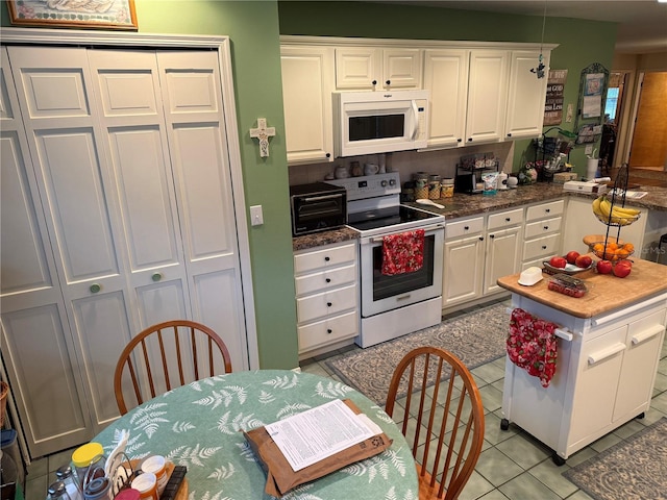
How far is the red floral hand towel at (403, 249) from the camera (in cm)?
321.9
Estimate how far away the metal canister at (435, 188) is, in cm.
400.4
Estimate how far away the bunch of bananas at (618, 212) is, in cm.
229.3
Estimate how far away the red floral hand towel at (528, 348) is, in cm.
213.1
